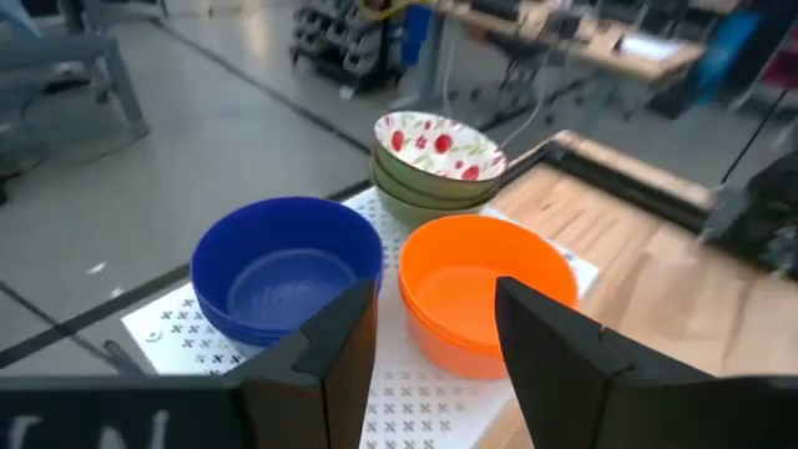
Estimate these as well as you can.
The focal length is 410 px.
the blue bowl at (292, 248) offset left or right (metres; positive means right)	-0.097
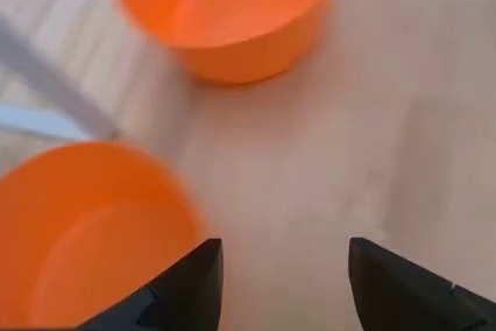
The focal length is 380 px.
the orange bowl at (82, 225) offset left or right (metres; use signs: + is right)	-0.102
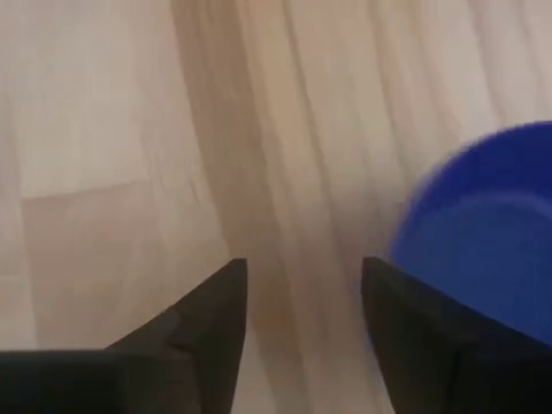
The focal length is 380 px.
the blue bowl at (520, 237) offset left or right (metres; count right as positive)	+0.084
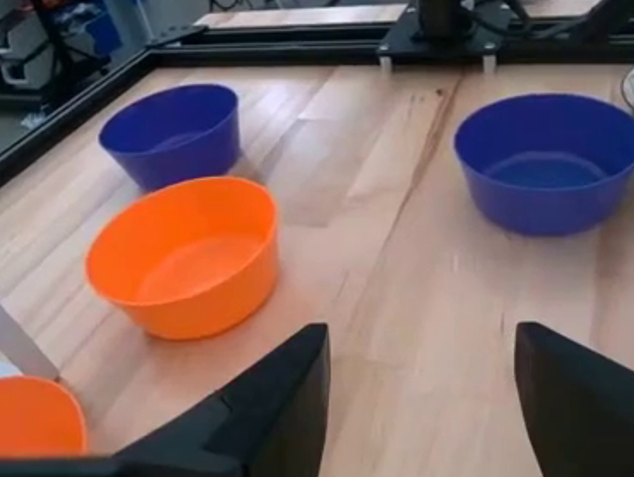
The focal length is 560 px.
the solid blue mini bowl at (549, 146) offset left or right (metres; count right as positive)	+0.121
